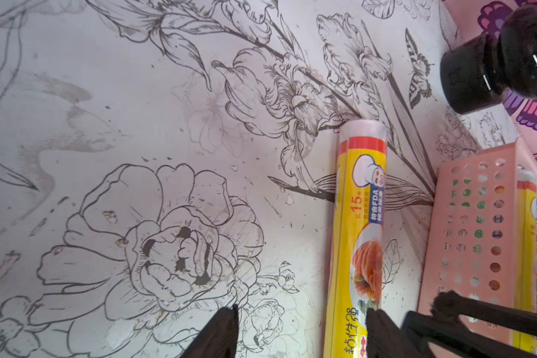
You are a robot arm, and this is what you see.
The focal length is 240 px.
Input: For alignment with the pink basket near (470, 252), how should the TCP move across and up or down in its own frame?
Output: Right 16.5cm; down 7.7cm
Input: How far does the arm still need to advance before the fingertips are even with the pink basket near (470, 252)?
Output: Approximately 12.3cm
